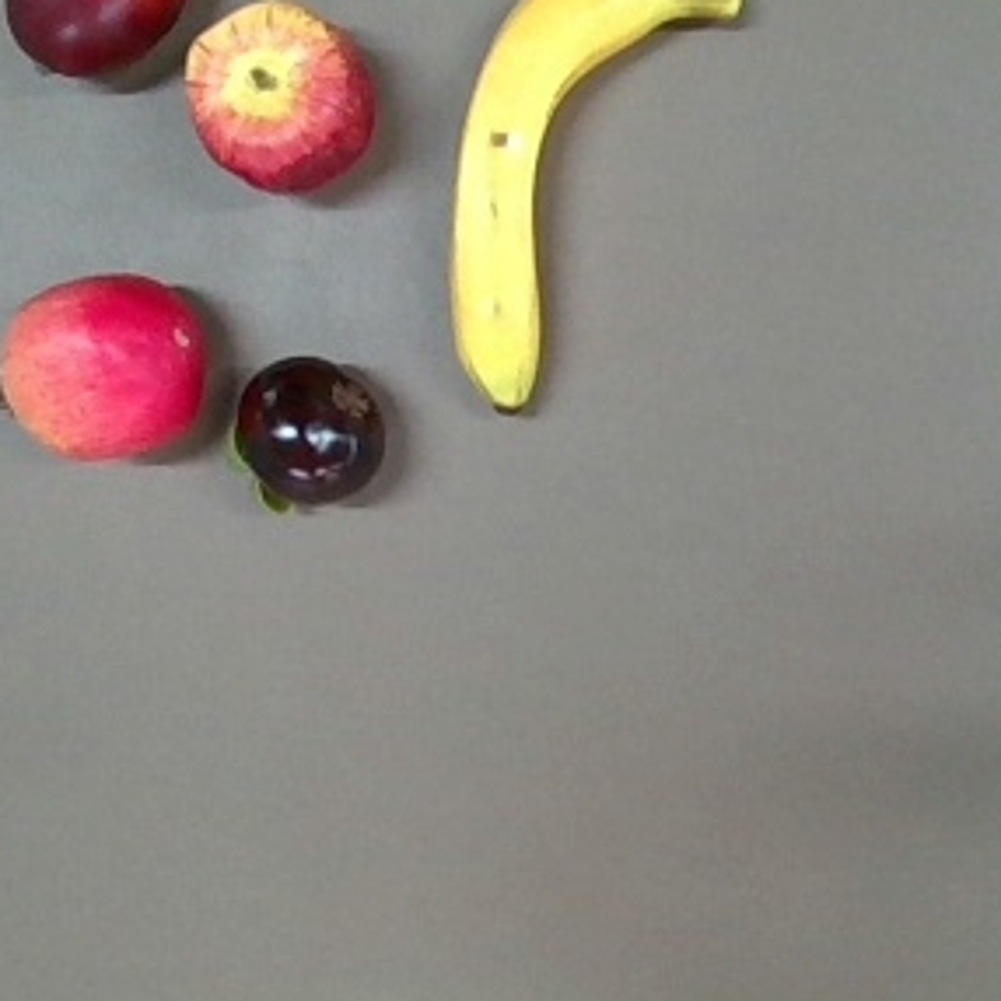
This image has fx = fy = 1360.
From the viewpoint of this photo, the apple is 51cm away.
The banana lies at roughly 53cm from the camera.
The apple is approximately 7cm in width.
